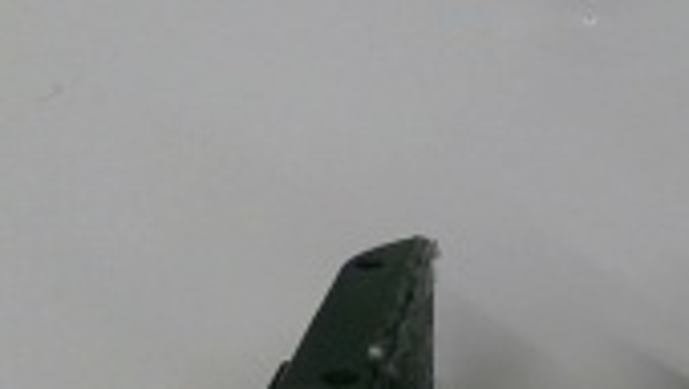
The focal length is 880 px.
Tell which is farther away: the top shelf @ <472, 46> or pixel <273, 289>. Format: JSON
=> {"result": "top shelf @ <472, 46>"}
In this picture, how far from the camera is pixel <18, 192> in mm? No need to be exact. Format: JSON
=> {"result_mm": 145}
Who's closer to the camera, pixel <431, 224> or pixel <512, 54>? Format: JSON
=> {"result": "pixel <431, 224>"}
Of pixel <216, 208> and pixel <66, 46>, which lies nearer to the camera? Format: JSON
=> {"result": "pixel <216, 208>"}
Say the depth of pixel <204, 42>. (Unit: mm) No need to be exact. Format: JSON
=> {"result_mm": 170}
How far from pixel <204, 42> is the top shelf @ <472, 46> in mm? No need to be exact. Format: JSON
=> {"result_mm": 48}
How far is it from pixel <512, 54> over to pixel <18, 192> in mm? No need to be exact. Format: JSON
=> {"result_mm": 85}
